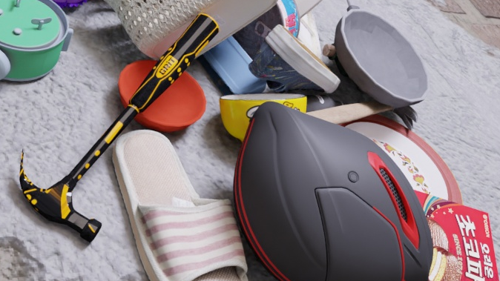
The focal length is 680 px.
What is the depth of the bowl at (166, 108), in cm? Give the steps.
Endpoints: (120, 95), (205, 95)
Actual span ≈ 11.3 cm
Apparent span = 205 - 120 = 85 px
Depth = focal length * actual span / apparent span = 680 * 11.3 / 85 = 90.4 cm
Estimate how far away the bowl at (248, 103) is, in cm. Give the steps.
Endpoints: (220, 115), (306, 110)
Actual span ≈ 11.6 cm
Apparent span = sqrt((306 - 220)^2 + (115 - 110)^2) = 86 px
Depth = focal length * actual span / apparent span = 680 * 11.6 / 86 = 91.7 cm
